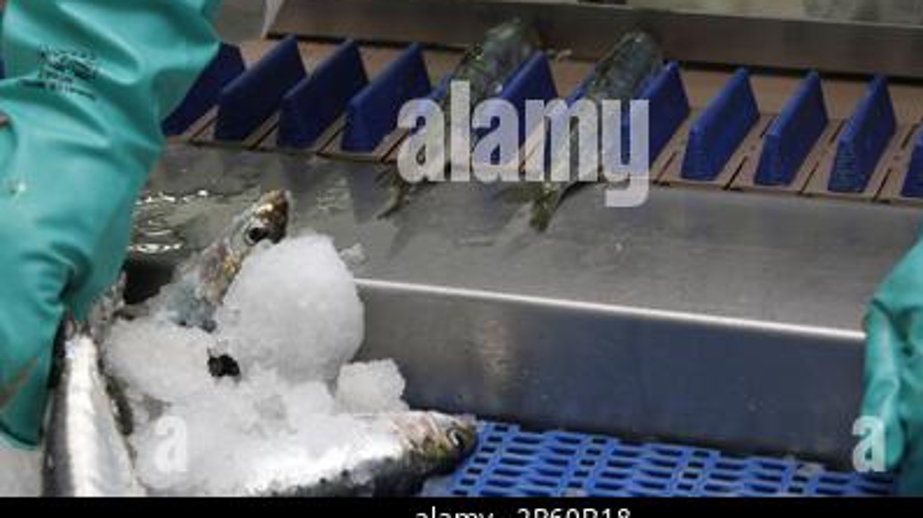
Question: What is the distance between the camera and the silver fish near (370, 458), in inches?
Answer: The silver fish near (370, 458) sits 68.9 inches from the camera.

